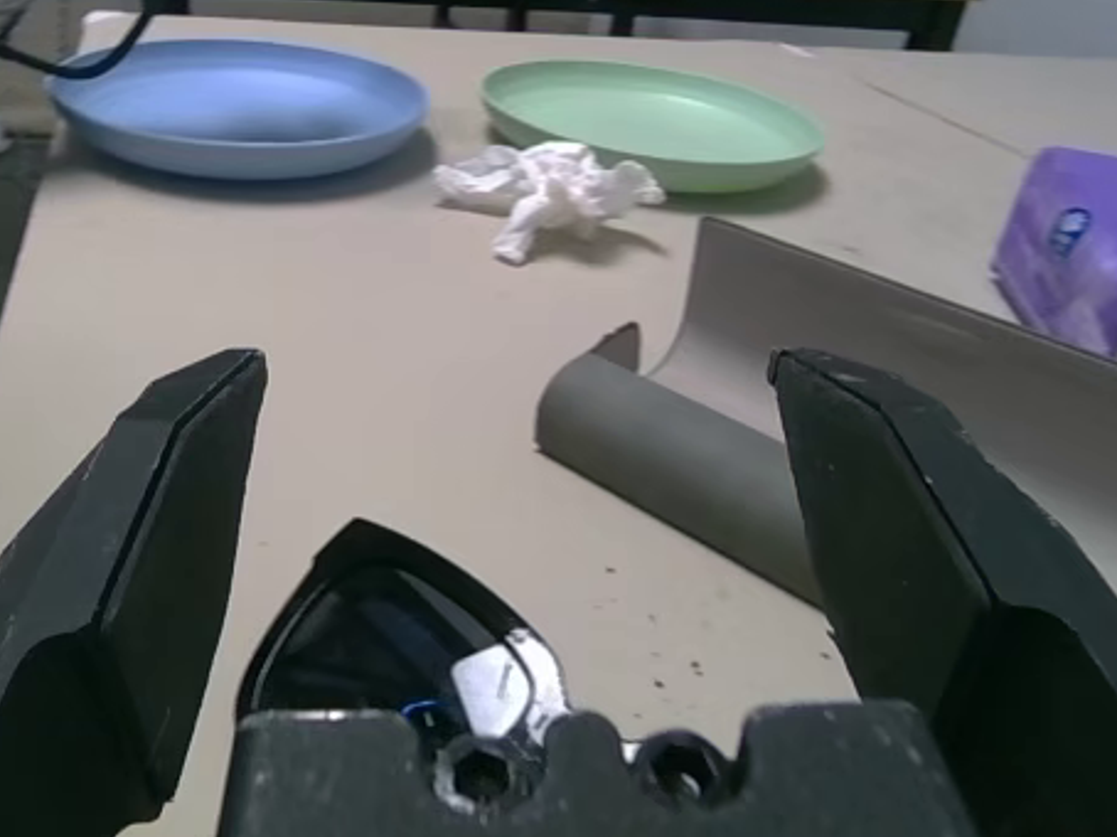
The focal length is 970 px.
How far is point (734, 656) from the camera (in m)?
0.22
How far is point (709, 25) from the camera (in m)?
1.49
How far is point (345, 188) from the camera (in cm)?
44.2
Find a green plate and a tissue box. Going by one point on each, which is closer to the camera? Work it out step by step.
Green plate: pixel (712, 136), depth ~ 56.3 cm
Tissue box: pixel (1105, 264), depth ~ 33.1 cm
Compare the depths: 33.1 < 56.3
Answer: tissue box
